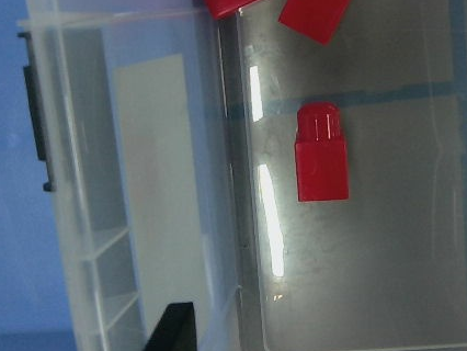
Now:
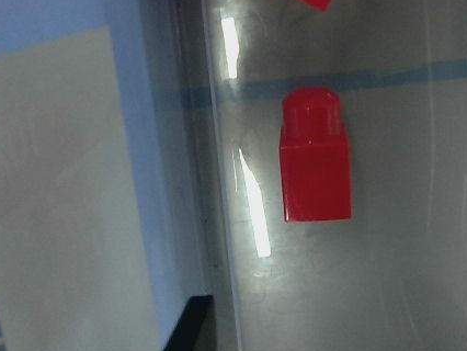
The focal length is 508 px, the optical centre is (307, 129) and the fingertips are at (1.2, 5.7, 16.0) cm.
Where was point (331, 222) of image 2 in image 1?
[334, 205]
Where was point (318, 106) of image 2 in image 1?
[323, 115]
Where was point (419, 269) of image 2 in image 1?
[406, 248]
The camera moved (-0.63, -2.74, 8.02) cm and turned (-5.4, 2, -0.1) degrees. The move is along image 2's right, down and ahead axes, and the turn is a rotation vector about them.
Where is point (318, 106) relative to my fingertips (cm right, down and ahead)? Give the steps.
Same point in image 1: (323, 115)
Lens distortion: small
With the camera's turn undone = (323, 115) rotated by (5.4, -2, 0.1) degrees = (305, 67)
Disparity in y = 67 − 106 = -39 px
Pixels from centre = 67 − 129 = -62 px
Depth = (focal length × move down − pixels from centre × move ahead) / disparity = (508 × (-2.74) − (-62) × 8.02) / (-39) = (-1391.92 − (-497.24)) / (-39) = -894.68 / (-39) = 22.9 cm
Right of the camera = (x − centre x) × depth / focal length = (318 − 307) × 22.9 / 508 = 0.5 cm
Down from the camera = (y − centre y) × depth / focal length = (106 − 129) × 22.9 / 508 = -1.0 cm
Offset = (right, down, depth) − fingertips = (0.5, -1.0, 22.9) − (1.2, 5.7, 16.0) = (-0.7, -6.7, 6.9) cm
Between the fingers? no
